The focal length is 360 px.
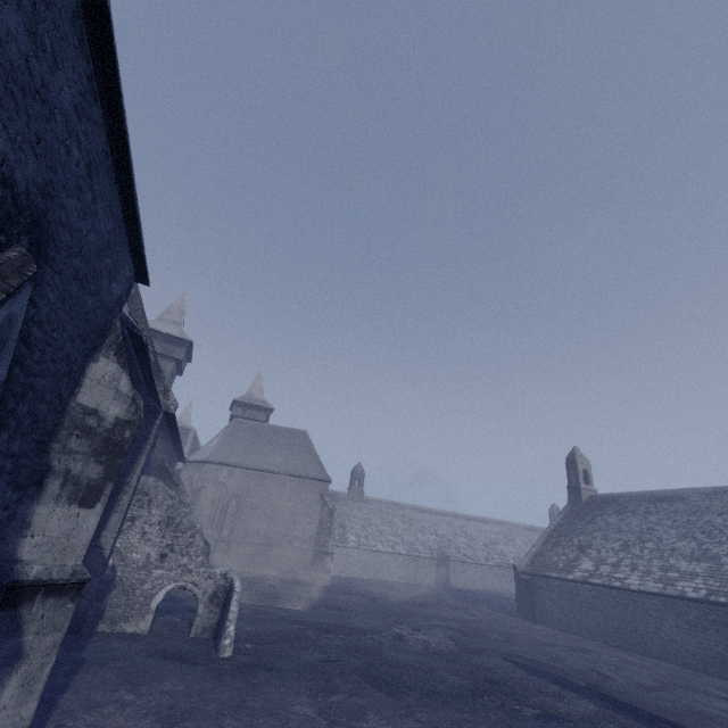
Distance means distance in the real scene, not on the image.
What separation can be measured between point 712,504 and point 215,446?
113 feet

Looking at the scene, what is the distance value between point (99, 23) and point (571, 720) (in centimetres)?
1560

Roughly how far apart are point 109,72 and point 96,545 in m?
13.0

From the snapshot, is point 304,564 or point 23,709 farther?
point 304,564

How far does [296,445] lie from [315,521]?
22.7ft

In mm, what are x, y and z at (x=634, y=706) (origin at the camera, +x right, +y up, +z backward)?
(7961, -10106, -10727)

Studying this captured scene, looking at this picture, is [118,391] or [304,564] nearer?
[118,391]

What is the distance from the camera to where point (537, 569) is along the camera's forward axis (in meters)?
25.6

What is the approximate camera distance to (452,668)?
12.1 m

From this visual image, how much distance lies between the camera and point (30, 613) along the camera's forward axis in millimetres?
5039

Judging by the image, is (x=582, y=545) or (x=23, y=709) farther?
(x=582, y=545)

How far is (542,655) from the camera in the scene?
50.7 ft

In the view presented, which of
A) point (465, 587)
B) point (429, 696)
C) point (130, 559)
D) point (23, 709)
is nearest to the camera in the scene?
point (23, 709)

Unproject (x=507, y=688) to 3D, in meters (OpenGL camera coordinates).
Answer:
(4.29, -9.69, -10.86)

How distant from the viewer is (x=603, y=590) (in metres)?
21.2

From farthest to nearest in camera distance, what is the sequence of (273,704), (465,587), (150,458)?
(465,587) > (150,458) > (273,704)

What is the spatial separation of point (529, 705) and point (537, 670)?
4.32 meters

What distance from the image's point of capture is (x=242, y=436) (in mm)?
32188

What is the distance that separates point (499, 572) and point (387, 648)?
39611 mm

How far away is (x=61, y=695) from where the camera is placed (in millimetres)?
7156

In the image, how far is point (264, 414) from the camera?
39406mm

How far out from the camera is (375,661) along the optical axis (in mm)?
11789

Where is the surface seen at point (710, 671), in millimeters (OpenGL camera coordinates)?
(15433, -13710, -16219)
